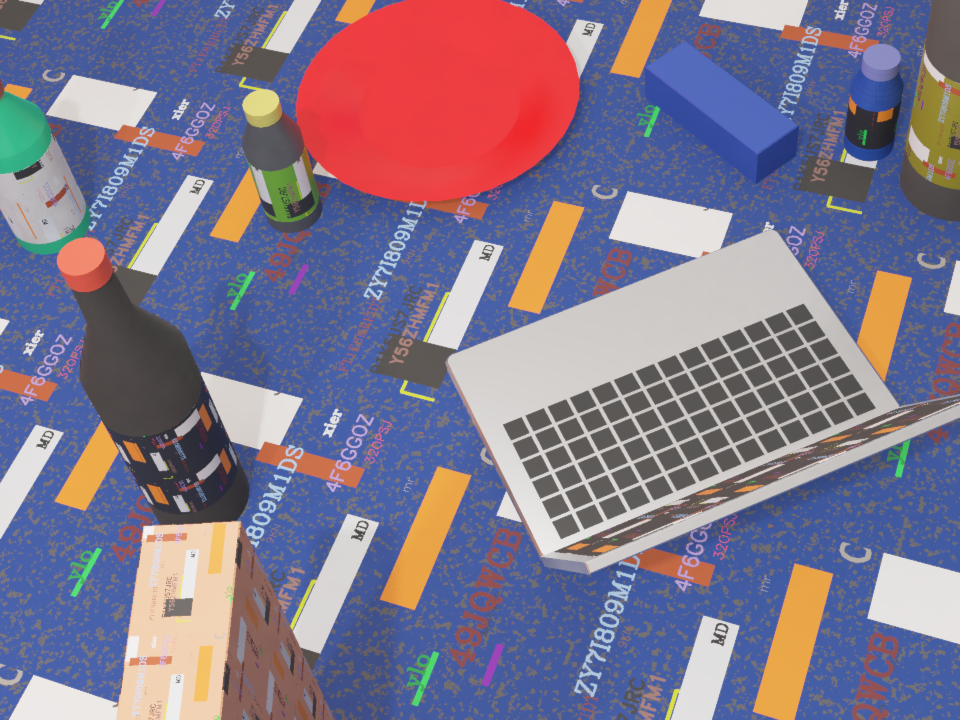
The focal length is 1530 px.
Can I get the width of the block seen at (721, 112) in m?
About 0.06 meters.
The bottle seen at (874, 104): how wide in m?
0.04 meters or so.
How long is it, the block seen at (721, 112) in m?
Maybe 0.15 meters.
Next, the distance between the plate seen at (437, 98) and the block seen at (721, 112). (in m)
I get 0.27 meters.
